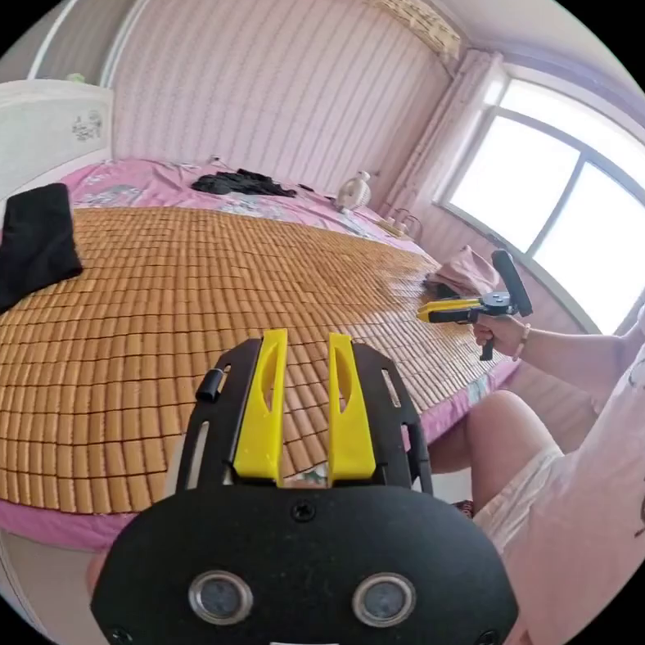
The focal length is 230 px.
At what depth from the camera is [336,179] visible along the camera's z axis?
2.23 meters

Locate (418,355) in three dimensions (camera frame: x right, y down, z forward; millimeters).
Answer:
(274, 92, 620)

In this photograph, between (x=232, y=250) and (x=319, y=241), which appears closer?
(x=232, y=250)

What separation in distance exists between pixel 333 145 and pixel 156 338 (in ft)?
7.95

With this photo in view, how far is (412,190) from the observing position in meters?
2.31

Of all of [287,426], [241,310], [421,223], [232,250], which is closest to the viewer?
[287,426]

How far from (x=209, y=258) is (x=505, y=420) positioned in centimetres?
88.9

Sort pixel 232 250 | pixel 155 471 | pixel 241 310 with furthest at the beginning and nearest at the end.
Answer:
pixel 232 250 → pixel 241 310 → pixel 155 471

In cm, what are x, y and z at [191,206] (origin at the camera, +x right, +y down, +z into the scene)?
(-54.5, -49.2, 80.4)

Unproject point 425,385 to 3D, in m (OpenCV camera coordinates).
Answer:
(0.256, 0.155, 0.528)

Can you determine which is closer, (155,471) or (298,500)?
(298,500)

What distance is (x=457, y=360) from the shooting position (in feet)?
2.29

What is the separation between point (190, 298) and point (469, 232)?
2573mm

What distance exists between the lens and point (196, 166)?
142.4 centimetres

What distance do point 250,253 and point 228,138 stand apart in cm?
171.5

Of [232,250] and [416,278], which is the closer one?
[232,250]

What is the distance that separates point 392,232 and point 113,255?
6.216 feet

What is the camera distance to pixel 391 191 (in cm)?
253.0

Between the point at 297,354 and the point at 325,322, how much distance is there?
5.58 inches

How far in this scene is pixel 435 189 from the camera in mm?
2274

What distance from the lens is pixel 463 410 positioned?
0.57m

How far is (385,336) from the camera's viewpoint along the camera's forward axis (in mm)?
616

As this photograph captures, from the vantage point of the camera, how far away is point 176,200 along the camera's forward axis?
2.683 ft
